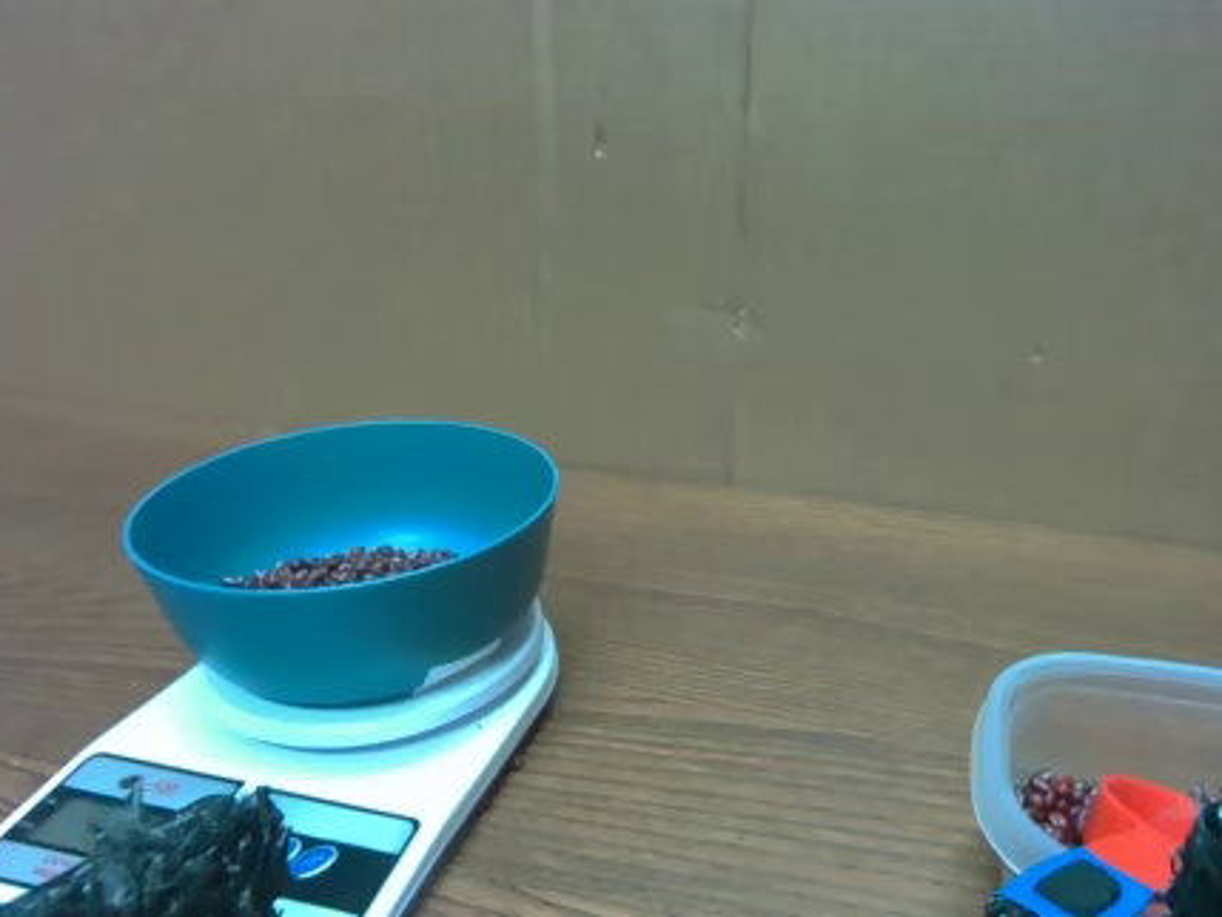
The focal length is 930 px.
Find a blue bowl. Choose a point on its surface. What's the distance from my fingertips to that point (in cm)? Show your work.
Where the fingertips would meet: at (734, 848), depth ≈ 9.5 cm
Blue bowl: at (397, 482), depth ≈ 45.8 cm
Forward = object depth - fingertip depth = 45.8 - 9.5 = 36.3 cm
Right of the fingertips ≈ -16.8 cm
Down from the fingertips ≈ -4.8 cm
Straight-line distance = √(forward² + right² + down²) = √(36.3² + (-16.8)² + (-4.8)²) = 40.3 cm
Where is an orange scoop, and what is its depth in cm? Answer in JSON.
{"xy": [1137, 824], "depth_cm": 26.6}
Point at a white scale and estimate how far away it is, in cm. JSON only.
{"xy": [380, 773], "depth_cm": 34.5}
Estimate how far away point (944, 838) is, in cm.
35.2
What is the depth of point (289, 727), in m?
0.34
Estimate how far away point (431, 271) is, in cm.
66.8
